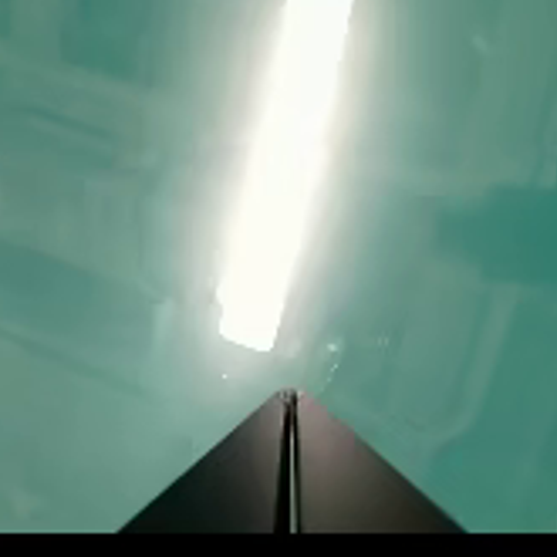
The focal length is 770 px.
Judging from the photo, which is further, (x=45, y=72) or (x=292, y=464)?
(x=45, y=72)

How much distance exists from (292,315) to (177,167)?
0.076 metres

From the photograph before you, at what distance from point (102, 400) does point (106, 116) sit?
4.96 inches

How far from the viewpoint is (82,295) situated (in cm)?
34.0

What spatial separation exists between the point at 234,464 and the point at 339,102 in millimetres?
191

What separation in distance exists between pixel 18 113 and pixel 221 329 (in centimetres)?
12.8

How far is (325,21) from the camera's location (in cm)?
28.4

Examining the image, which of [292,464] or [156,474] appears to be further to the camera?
[156,474]

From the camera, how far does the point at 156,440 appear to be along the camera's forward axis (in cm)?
34.3

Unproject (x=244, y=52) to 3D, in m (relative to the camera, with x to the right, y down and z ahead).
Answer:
(-0.013, -0.086, 0.296)

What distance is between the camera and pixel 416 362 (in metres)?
0.300

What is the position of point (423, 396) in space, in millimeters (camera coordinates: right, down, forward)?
(56, 46, 302)

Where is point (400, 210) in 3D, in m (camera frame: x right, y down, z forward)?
(0.045, -0.025, 0.290)

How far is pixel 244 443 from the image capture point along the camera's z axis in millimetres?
134

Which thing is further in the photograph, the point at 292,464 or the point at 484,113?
the point at 484,113

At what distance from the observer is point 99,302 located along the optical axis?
13.30 inches

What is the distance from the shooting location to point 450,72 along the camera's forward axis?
0.275 metres

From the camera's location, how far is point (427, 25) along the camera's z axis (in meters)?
0.274

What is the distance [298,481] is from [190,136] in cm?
19.8

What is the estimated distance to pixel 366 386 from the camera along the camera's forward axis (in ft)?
1.012
